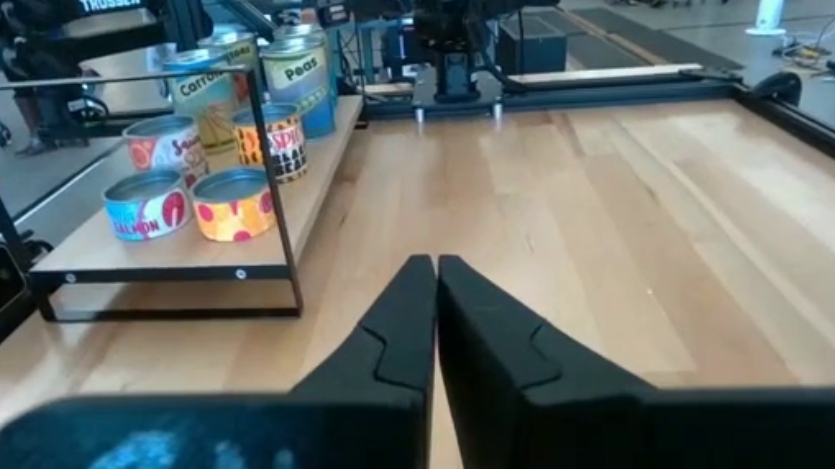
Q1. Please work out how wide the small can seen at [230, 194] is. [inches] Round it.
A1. 2in

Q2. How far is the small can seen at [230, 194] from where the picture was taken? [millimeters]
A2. 399mm

